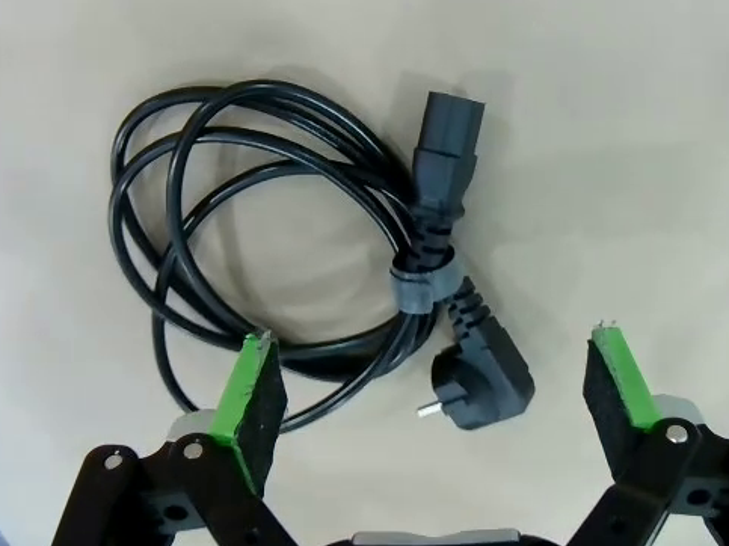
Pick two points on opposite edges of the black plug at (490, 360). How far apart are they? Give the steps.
True span: about 3.4 cm
Edges: (448, 348), (529, 372)
Apparent span = sqrt((529 - 448)^2 + (372 - 348)^2) = 84 px
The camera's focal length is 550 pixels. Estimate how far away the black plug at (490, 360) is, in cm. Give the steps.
Depth = focal length * true span / apparent span = 550 * 3.4 / 84 = 22.3 cm
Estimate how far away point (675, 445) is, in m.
0.090
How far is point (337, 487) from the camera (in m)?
0.260
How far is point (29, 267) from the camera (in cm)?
21.1
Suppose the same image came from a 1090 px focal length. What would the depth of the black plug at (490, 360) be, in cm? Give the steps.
Depth = focal length * true span / apparent span = 1090 * 3.4 / 84 = 44.1 cm
